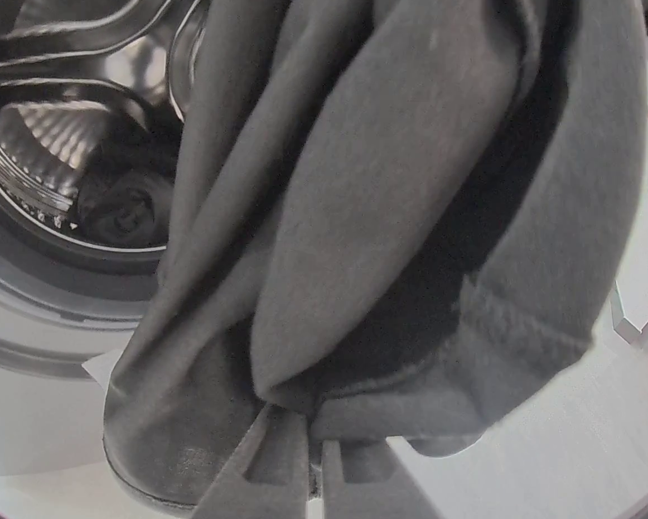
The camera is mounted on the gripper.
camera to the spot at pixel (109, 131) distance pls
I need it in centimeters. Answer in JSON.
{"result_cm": 32.5}
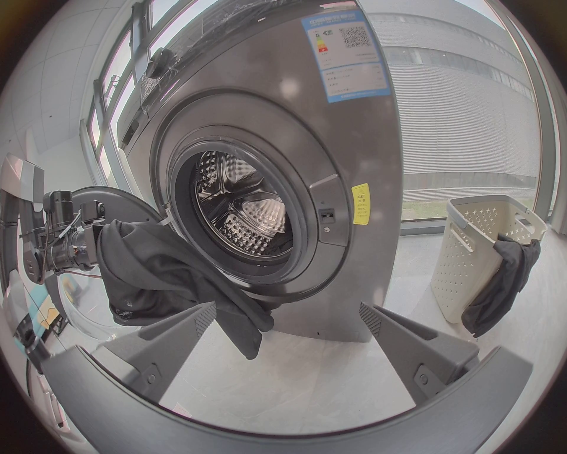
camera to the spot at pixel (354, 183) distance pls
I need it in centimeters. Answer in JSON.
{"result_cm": 16.8}
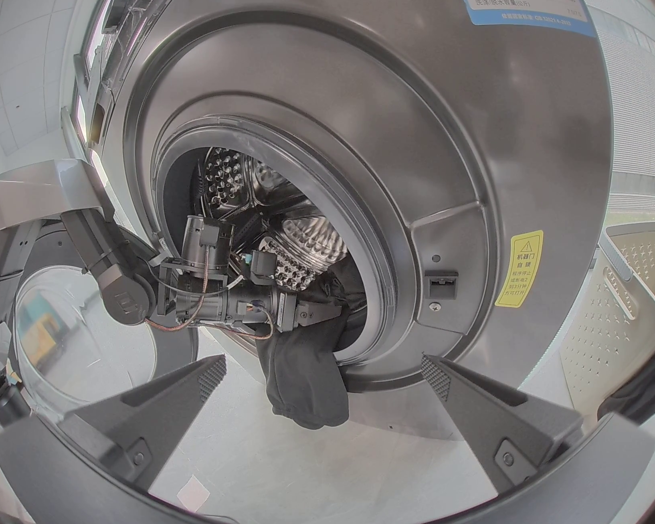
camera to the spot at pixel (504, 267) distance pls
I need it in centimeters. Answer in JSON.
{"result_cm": 9.8}
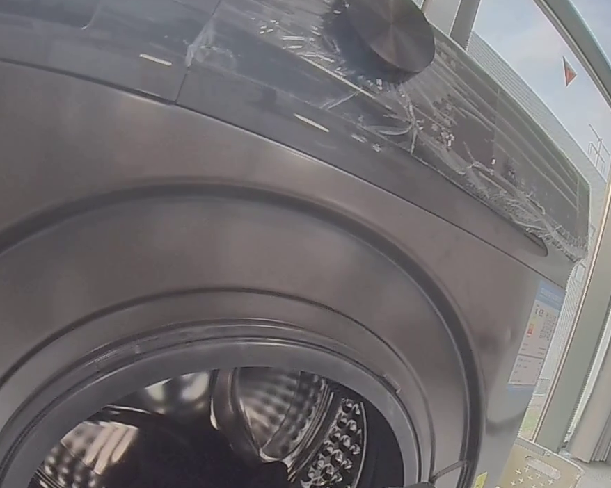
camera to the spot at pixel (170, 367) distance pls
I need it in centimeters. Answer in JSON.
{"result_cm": 16.7}
